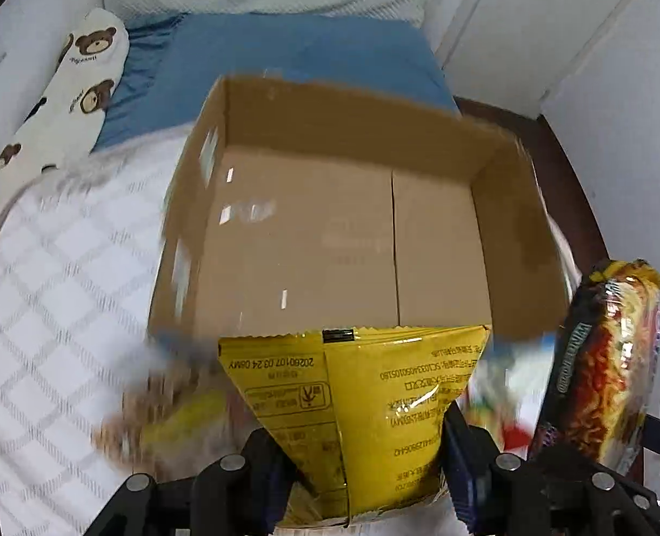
**Question:** Tell me how far into the scene the surface at (277, 220) sits, measured from the camera. Roughly is fine.
**Answer:** From the lens, the surface at (277, 220) is about 32 cm away.

**Question:** What depth would a depth sensor at the camera report for the surface at (512, 94)? Roughly is fine.
**Answer:** The distance from the camera to the surface at (512, 94) comes out to 165 cm.

**Question:** I'd like to know the distance between the surface at (302, 286) and the surface at (475, 84). Roughly is fine.
**Answer:** The 3D distance between the surface at (302, 286) and the surface at (475, 84) comes to 194 cm.

**Question:** Please tell me the depth of the surface at (188, 387) as seen from the camera. Roughly is fine.
**Answer:** The distance from the camera to the surface at (188, 387) comes out to 25 cm.

**Question:** What's the 3D distance the surface at (542, 361) to the surface at (512, 94)? Roughly is fine.
**Answer:** The estimated distance from the surface at (512, 94) to the surface at (542, 361) is 200 cm.

**Question:** Which is the far one, the surface at (475, 84) or the surface at (542, 361)?
**Answer:** Comparing the surface at (475, 84) with the surface at (542, 361), the object at greater depth is the surface at (475, 84).

**Question:** Along the viewing direction, how far away is the surface at (239, 135)? Roughly is fine.
**Answer:** From where the picture was taken, the surface at (239, 135) is about 33 cm away.

